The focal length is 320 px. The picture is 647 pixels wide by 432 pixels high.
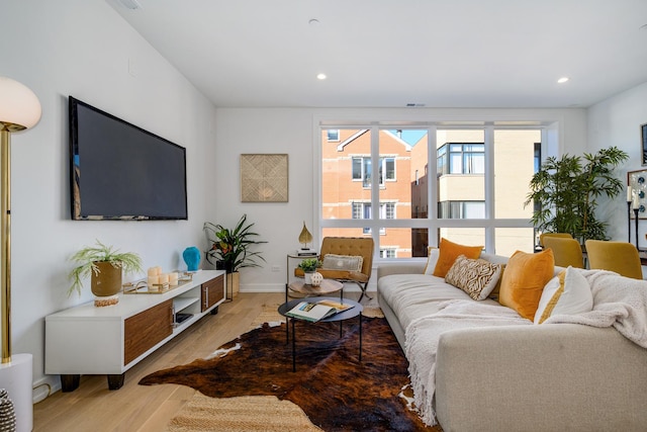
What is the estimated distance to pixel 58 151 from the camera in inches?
79.3

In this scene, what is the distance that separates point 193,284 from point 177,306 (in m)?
0.23

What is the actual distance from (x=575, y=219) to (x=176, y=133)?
5137 millimetres

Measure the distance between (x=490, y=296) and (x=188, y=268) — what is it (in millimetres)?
2955

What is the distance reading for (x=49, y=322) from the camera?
6.18 feet

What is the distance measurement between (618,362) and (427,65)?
304cm

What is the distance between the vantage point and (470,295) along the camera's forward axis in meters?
2.53

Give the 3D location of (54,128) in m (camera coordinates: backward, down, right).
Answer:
(-1.99, -0.54, -1.68)

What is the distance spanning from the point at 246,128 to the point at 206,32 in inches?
77.9

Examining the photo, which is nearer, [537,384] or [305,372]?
[537,384]

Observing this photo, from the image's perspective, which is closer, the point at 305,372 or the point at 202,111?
the point at 305,372

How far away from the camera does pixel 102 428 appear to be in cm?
163

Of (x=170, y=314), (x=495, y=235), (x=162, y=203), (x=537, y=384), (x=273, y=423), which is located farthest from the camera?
(x=495, y=235)

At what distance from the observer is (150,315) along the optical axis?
7.23ft

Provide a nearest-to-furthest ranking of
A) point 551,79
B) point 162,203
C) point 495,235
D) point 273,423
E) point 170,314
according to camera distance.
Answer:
point 273,423, point 170,314, point 162,203, point 551,79, point 495,235

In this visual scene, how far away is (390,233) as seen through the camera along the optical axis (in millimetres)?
4957

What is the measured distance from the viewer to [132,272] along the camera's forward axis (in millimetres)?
2734

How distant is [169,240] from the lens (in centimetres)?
337

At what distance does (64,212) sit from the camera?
206 centimetres

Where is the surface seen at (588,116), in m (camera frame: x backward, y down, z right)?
(-4.75, -1.47, 3.95)

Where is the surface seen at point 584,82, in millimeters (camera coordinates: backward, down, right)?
(-3859, -1611, 3155)

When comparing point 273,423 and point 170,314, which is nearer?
point 273,423

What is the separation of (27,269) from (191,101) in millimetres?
2730
